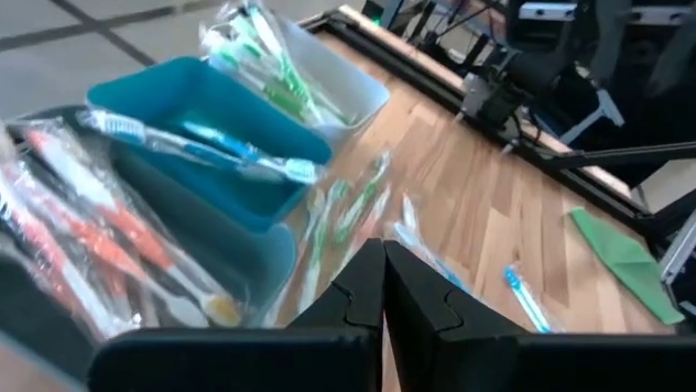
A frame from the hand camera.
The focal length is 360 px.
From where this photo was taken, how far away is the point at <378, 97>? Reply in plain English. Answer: Judging by eye, the point at <378, 97> is 45.5 cm from the camera.
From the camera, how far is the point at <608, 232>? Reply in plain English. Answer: In camera coordinates, the point at <608, 232> has a depth of 59.7 cm.
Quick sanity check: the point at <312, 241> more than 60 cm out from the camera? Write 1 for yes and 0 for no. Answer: 0
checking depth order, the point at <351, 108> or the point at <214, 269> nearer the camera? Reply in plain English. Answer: Of the point at <351, 108> and the point at <214, 269>, the camera is closer to the point at <214, 269>.
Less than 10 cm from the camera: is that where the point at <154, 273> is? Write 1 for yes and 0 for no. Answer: 0
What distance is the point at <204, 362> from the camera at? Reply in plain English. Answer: The scene depth at the point at <204, 362> is 3.5 cm.
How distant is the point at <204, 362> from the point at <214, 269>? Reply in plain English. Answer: Taking depth into account, the point at <214, 269> and the point at <204, 362> are 28.1 cm apart.
